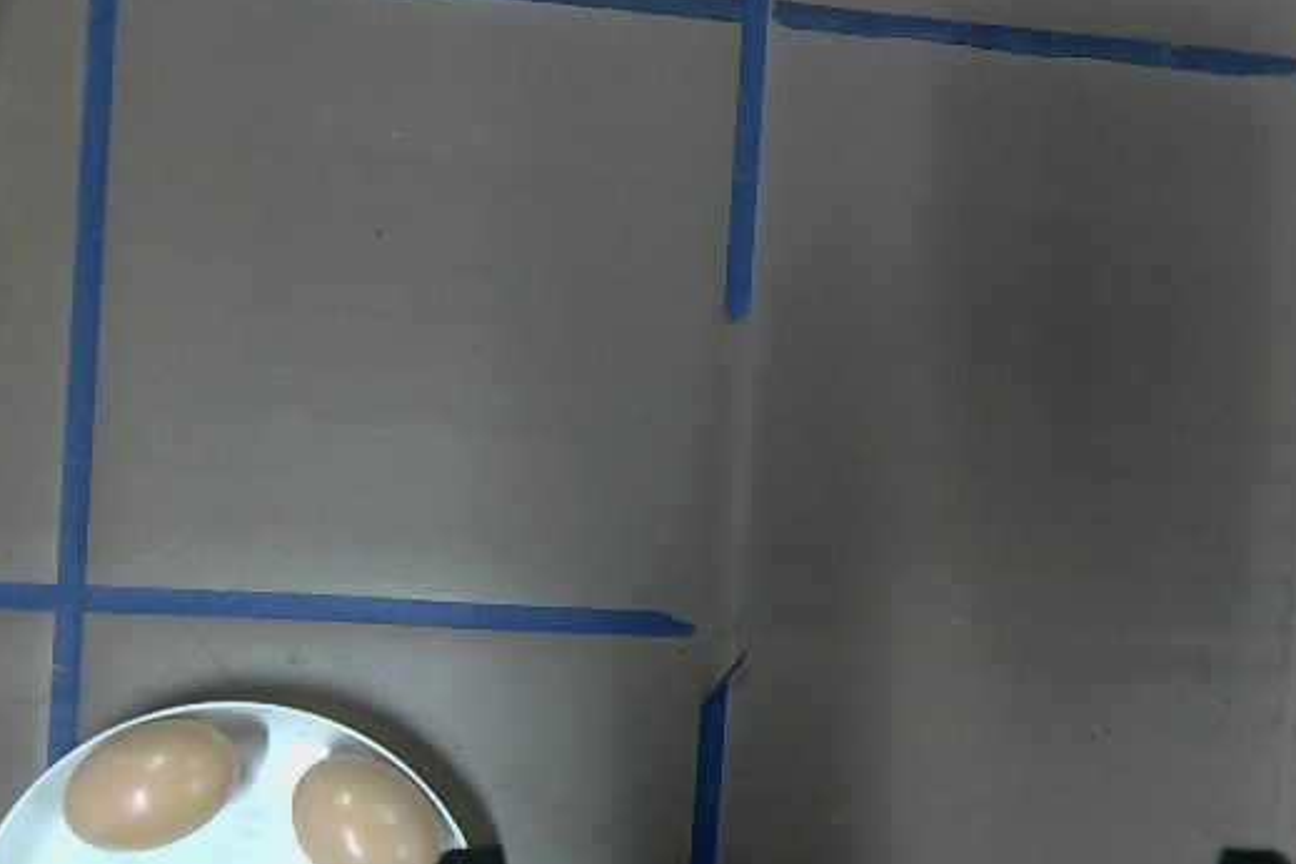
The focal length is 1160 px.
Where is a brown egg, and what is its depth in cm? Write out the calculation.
Pixel: (163, 777)
Edges: (123, 731), (177, 838)
Size in the image = √((177 - 123)² + (838 - 731)²) = 120 px
True size ≈ 4.1 cm
Distance = focal length × true size / size in the image = 1160 × 4.1 / 120 = 39.6 cm
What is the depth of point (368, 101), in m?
0.428
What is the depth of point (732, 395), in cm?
44.2
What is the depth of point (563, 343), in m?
0.436
